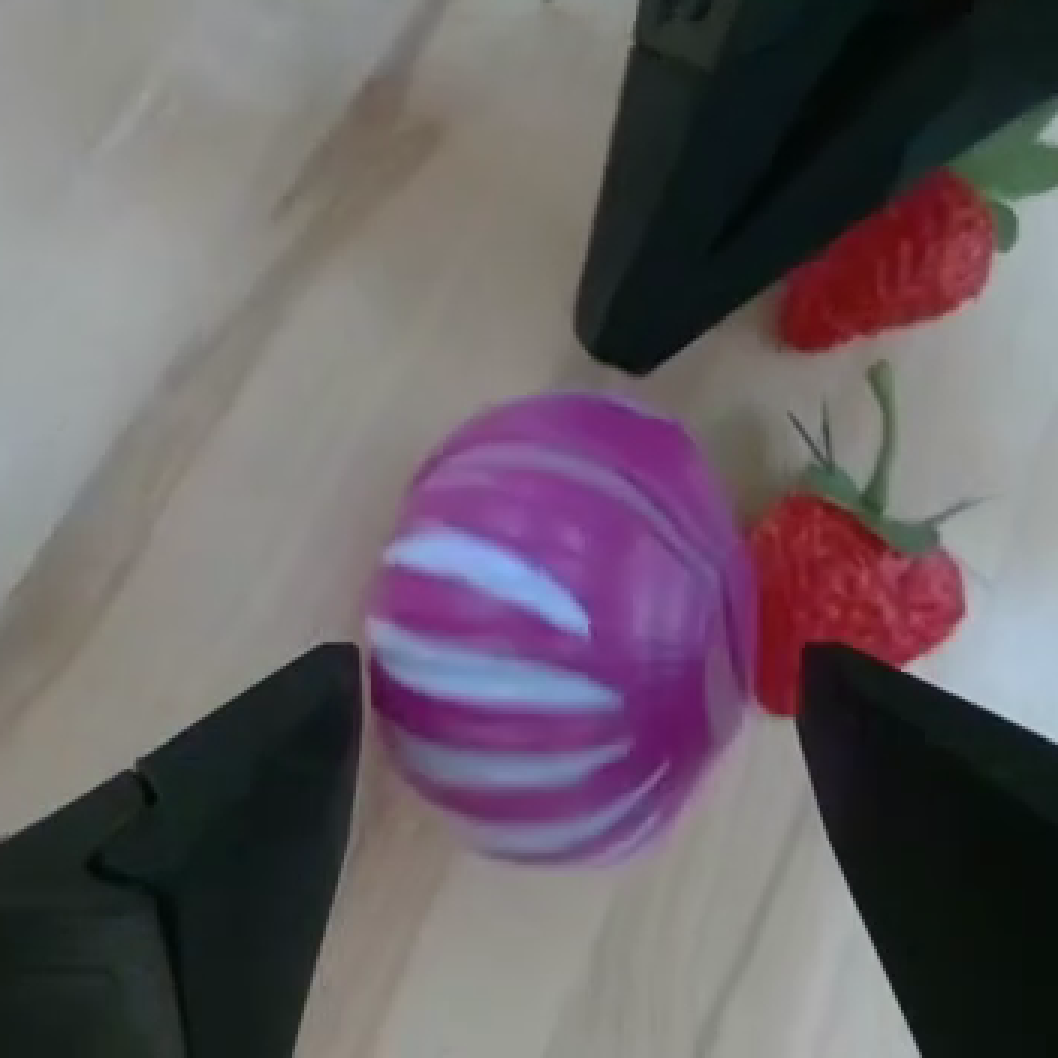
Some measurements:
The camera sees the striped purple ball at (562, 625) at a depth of 0.097 meters.
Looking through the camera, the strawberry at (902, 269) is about 0.151 meters away.
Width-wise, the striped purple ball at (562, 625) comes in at 0.043 meters.
